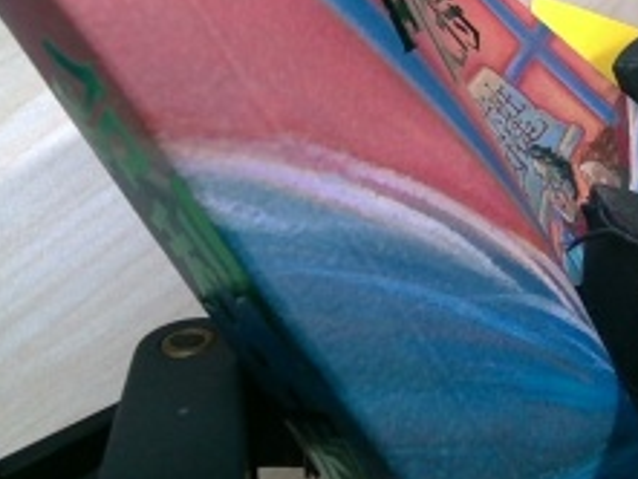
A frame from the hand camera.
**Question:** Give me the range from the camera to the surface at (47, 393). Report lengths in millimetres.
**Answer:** 191 mm

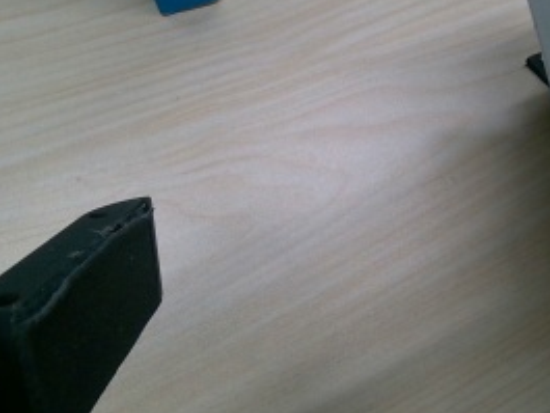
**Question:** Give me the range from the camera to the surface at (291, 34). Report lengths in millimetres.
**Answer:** 197 mm

